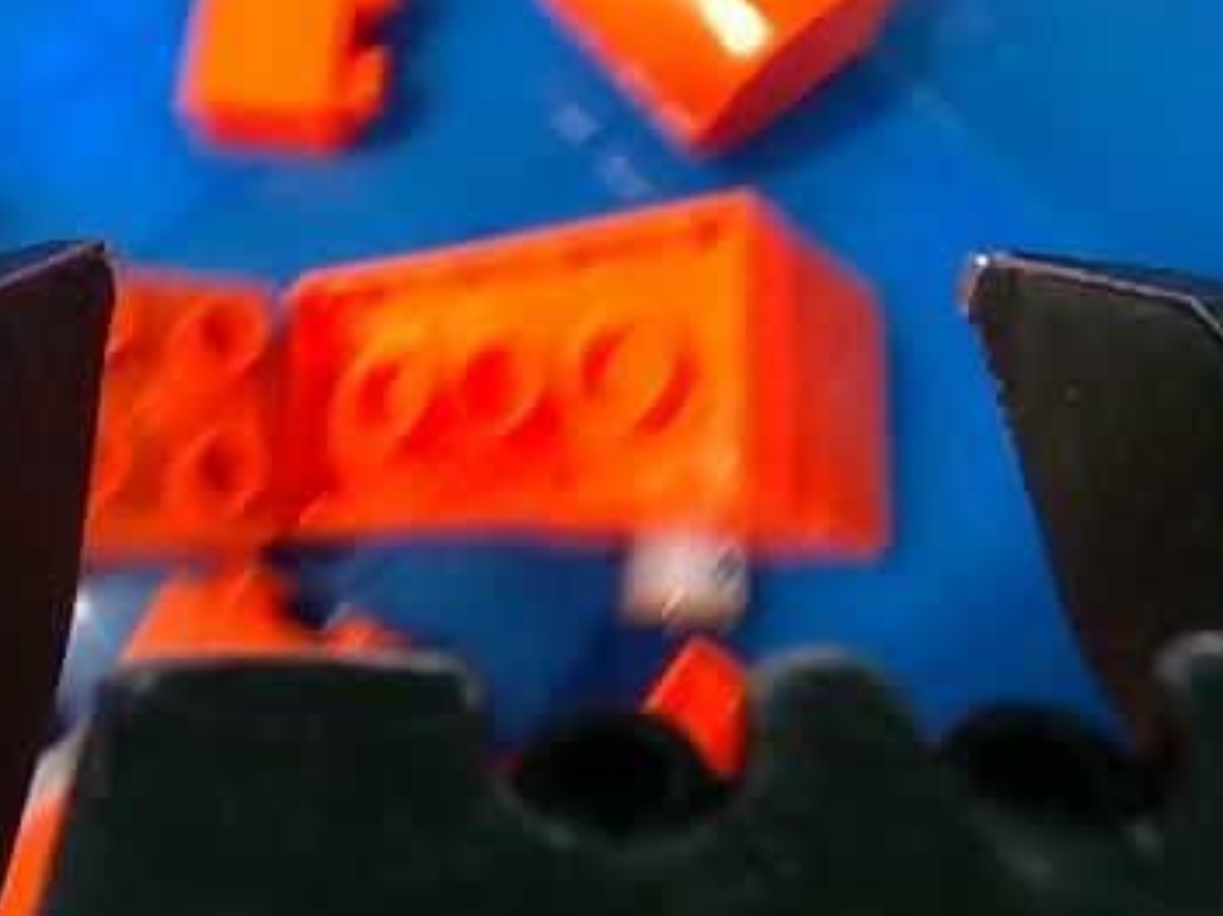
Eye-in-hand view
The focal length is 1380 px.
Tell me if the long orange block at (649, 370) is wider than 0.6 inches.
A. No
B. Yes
B
